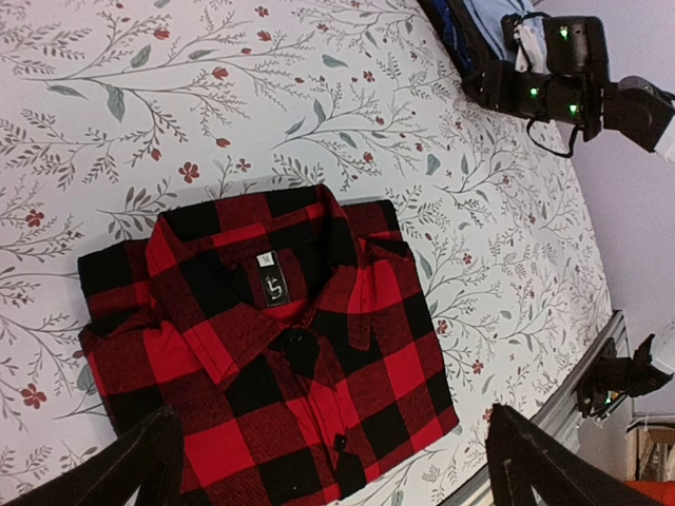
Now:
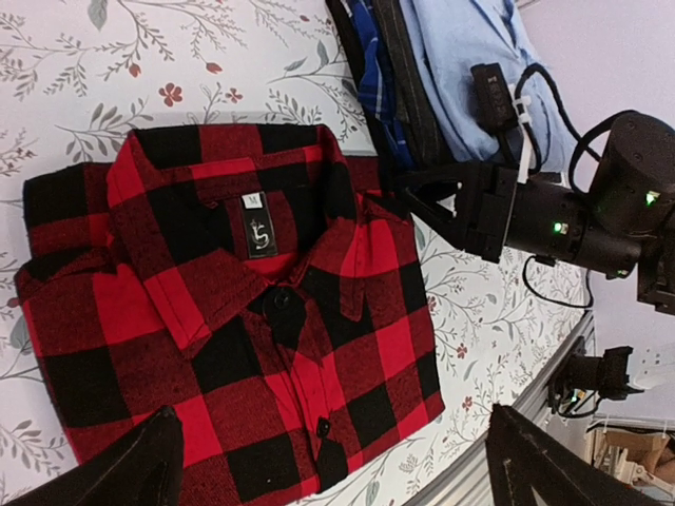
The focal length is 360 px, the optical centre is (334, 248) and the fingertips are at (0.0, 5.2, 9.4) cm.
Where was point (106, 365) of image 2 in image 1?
[157, 399]
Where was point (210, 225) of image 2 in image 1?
[231, 284]
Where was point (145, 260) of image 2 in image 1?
[182, 317]
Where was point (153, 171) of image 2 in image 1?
[181, 246]
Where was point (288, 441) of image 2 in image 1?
[309, 454]
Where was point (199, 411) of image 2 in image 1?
[234, 432]
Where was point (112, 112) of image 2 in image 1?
[142, 193]
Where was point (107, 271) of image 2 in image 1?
[153, 327]
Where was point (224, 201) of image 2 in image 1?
[242, 263]
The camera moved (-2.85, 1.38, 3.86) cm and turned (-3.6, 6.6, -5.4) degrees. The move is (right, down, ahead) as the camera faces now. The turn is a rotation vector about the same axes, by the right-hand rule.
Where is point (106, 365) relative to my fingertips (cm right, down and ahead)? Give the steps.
Same point in image 1: (157, 399)
Lens distortion: too large to triangulate
Depth ≈ 14.0 cm
Right of the camera ≈ -10.7 cm
Down from the camera ≈ 5.6 cm
Offset = (right, down, depth) - fingertips = (-10.7, 5.6, 14.0) - (0.0, 5.2, 9.4) = (-10.7, 0.4, 4.6) cm
If I closed now, would that point be between the fingertips? no
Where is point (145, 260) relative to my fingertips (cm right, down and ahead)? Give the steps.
Same point in image 1: (182, 317)
Lens distortion: too large to triangulate
Depth ≈ 15.4 cm
Right of the camera ≈ -8.9 cm
Down from the camera ≈ 0.6 cm
Offset = (right, down, depth) - fingertips = (-8.9, 0.6, 15.4) - (0.0, 5.2, 9.4) = (-8.9, -4.6, 6.0) cm
If I closed now, would that point be between the fingertips? no
